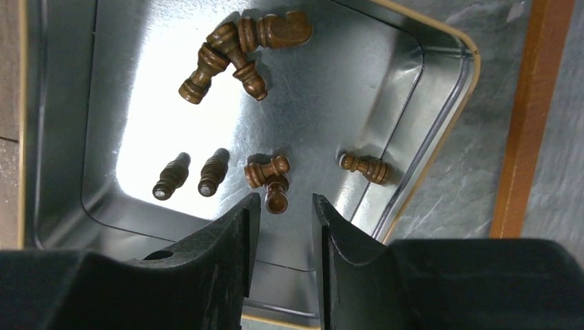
(1) What is the true 3D distance from the surface at (x=32, y=144) to the surface at (x=311, y=289)?
Solution: 18.3 centimetres.
(2) Could you estimate how far the surface at (x=32, y=144) is from the camera?
Solution: 13.1 centimetres.
(3) For this photo, is the surface at (x=341, y=174) or the surface at (x=390, y=33) closer to the camera?
Solution: The surface at (x=390, y=33).
(4) Can you tell how far the surface at (x=322, y=72) is from the camera?
Solution: 17.6 centimetres.
(5) The surface at (x=32, y=205) closer than 20 centimetres to the lens? (yes/no)
Solution: Yes.
